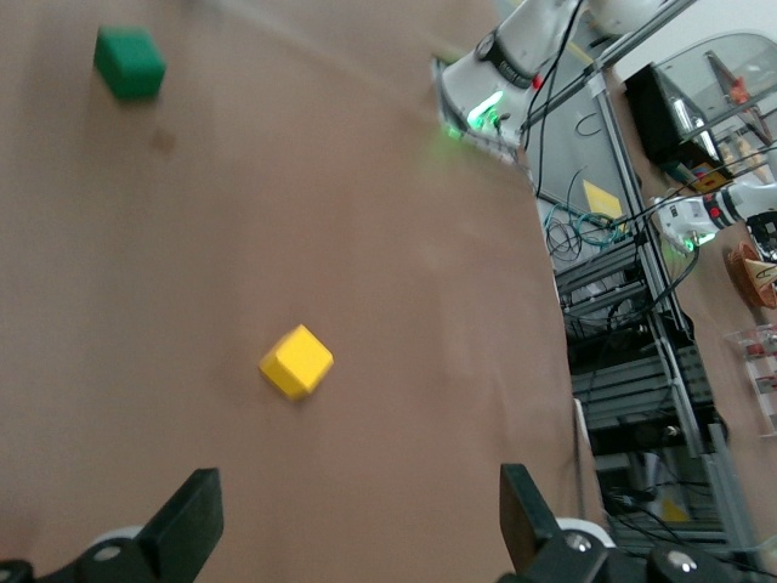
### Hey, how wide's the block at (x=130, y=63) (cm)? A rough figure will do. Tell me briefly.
Edge to edge, the block at (x=130, y=63) spans 8 cm.

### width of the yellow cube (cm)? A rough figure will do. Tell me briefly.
Edge to edge, the yellow cube spans 7 cm.

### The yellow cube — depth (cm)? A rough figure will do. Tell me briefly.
The distance between the lens and the yellow cube is 50 cm.

